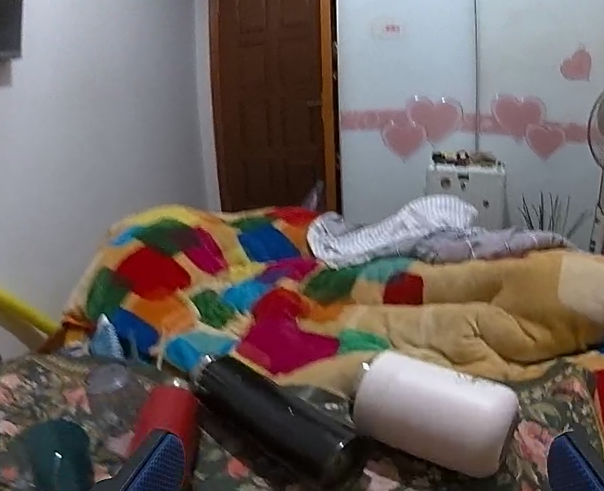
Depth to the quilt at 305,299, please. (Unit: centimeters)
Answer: Roughly 83.2 cm
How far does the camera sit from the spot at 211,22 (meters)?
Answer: Roughly 2.604 m
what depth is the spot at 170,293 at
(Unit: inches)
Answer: Roughly 32.1 in
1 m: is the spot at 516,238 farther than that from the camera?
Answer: No
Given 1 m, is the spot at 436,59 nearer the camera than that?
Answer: No
